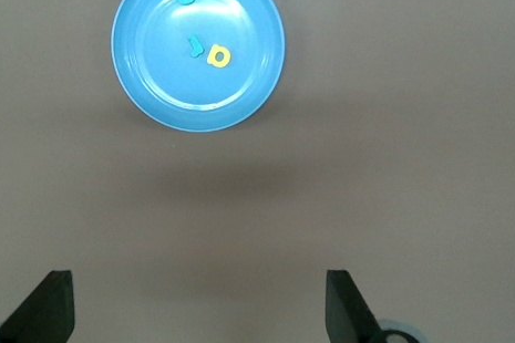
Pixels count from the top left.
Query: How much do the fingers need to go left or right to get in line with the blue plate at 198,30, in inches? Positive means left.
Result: 1.0
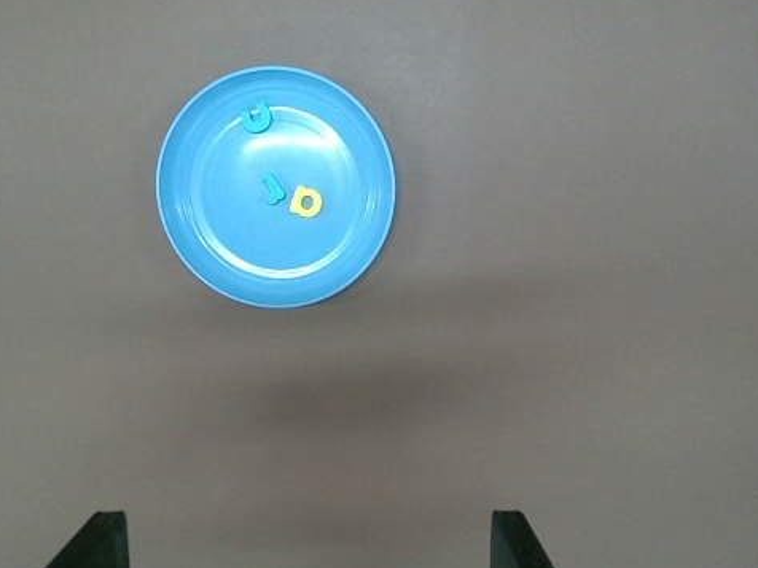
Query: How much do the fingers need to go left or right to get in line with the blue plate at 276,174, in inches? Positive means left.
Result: 2.1
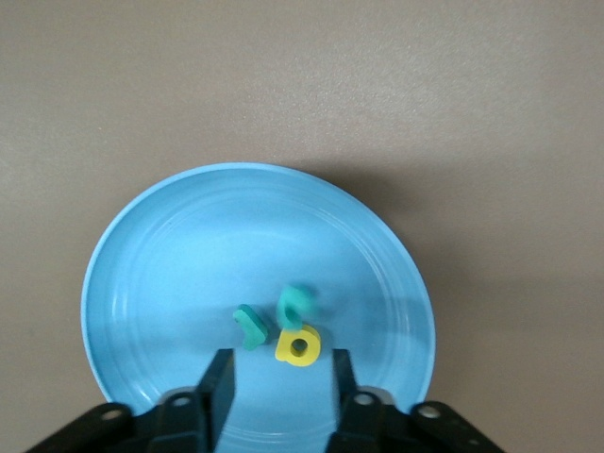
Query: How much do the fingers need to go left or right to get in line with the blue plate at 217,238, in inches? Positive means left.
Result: 1.6
